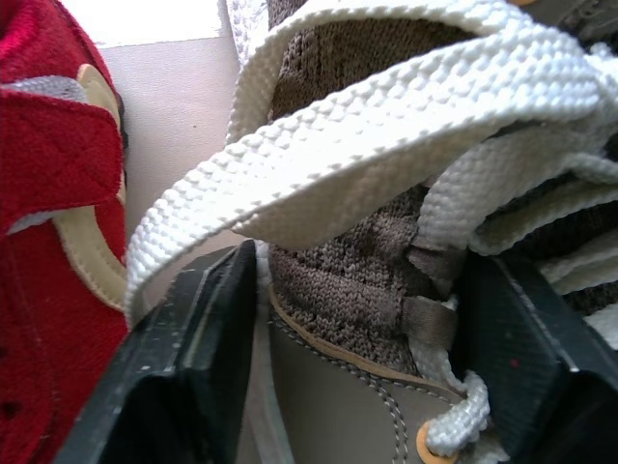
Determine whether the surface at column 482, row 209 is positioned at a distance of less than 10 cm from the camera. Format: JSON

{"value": true}

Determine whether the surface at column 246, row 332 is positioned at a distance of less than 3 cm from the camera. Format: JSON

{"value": false}

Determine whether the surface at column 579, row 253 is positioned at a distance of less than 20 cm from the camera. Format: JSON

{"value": true}

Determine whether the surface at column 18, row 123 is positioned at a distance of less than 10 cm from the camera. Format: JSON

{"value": true}

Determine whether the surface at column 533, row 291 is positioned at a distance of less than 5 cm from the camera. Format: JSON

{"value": false}

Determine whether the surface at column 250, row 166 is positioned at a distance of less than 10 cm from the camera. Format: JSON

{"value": true}

